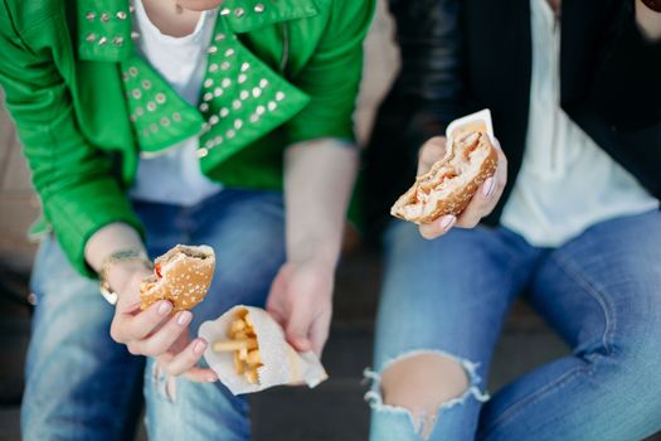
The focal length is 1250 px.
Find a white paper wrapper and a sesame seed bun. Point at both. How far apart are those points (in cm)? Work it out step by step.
White paper wrapper: at (268, 353), depth ≈ 127.0 cm
Sesame seed bun: at (450, 180), depth ≈ 120.1 cm
Difference across the image ≈ 24.9 cm
Depth difference = 127.0 − 120.1 = 6.9 cm
Straight-line distance = √(difference across the image² + depth difference²) = √(24.9² + 6.9²) = 25.8 cm
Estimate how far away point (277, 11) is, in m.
1.29
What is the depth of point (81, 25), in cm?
126.7
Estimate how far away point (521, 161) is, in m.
1.44
